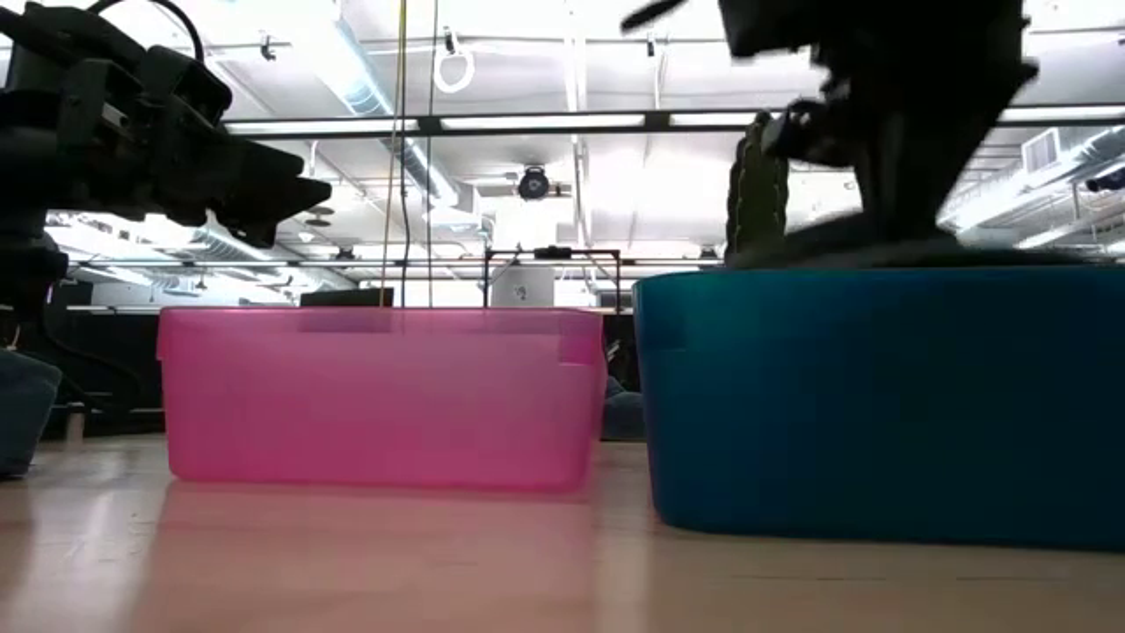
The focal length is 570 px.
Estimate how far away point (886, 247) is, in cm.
23.5
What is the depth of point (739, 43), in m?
0.249
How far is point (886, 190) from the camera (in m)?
0.234
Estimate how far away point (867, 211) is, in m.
0.246
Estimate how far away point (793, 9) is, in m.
0.234
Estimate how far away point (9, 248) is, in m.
0.398
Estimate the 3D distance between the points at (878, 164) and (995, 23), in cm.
6.0
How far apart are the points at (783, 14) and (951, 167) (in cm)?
9.2
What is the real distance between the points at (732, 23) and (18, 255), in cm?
49.0
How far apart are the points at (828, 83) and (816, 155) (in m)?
0.068
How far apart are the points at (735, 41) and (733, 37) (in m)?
0.002
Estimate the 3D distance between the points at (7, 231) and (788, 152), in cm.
52.0
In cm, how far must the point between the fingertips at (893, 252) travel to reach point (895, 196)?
2.3
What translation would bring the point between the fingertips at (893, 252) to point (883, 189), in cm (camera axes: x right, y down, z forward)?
-0.5, -2.6, -0.2
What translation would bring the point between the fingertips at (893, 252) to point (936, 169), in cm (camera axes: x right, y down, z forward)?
1.2, -3.2, -0.9
